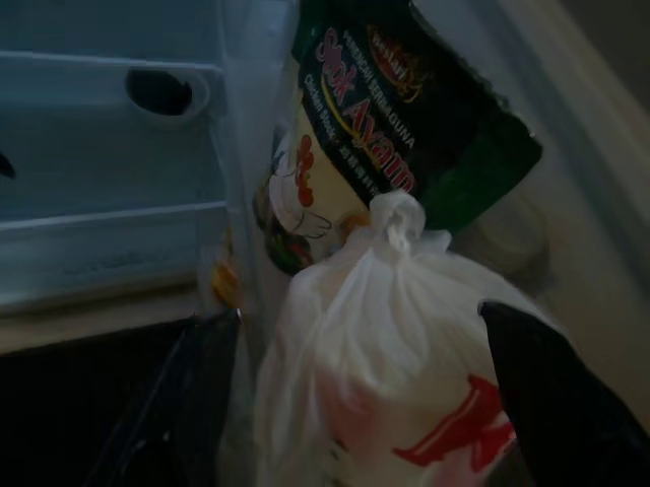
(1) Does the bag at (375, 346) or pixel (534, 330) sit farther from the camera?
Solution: the bag at (375, 346)
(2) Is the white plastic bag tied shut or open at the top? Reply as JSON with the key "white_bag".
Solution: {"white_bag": "tied shut"}
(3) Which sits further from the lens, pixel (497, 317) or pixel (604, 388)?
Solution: pixel (497, 317)
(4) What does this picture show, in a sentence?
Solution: A dim close-up of a knotted white plastic bag with red markings and a green seasoning packet in a pale compartment, with dark gripper fingers at the bottom edge.
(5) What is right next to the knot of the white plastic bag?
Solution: A dark green packet labelled Stok Ayam is right next to the knot.
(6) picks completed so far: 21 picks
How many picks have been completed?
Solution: 21 picks have been completed so far.
